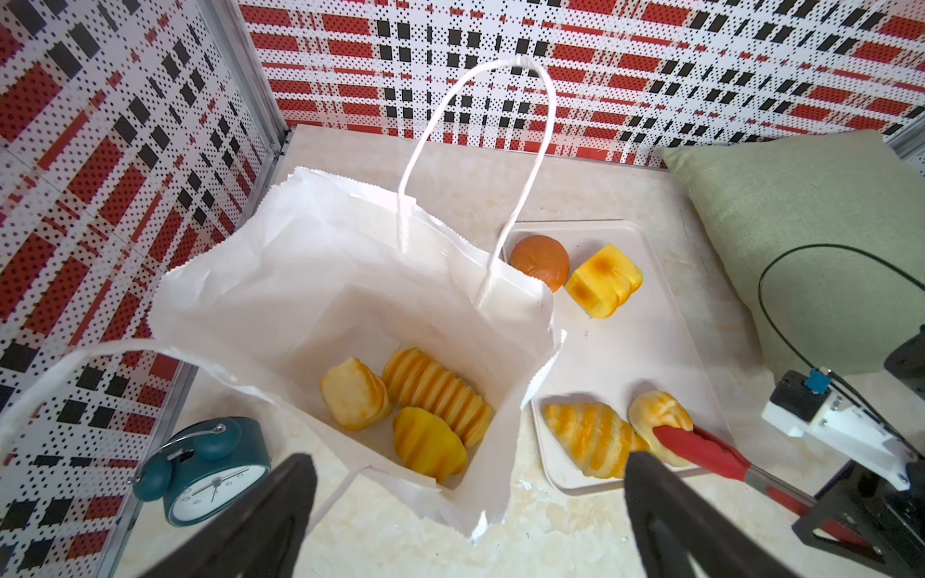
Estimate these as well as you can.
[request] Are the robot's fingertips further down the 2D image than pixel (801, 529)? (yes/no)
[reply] No.
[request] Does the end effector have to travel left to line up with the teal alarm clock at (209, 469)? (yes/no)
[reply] Yes.
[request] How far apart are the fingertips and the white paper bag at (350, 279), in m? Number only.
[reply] 0.278
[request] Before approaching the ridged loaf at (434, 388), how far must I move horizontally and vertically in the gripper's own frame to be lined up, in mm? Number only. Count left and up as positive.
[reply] (39, -191)
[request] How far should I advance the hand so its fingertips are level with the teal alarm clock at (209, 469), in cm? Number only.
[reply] 12.9
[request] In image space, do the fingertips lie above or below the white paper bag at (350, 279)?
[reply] Below.
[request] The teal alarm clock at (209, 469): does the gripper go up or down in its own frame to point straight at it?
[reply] down
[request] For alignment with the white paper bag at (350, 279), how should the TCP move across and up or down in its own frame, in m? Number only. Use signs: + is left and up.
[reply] (0.122, -0.060)
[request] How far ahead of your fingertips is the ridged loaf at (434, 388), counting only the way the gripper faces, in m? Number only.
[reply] 0.232
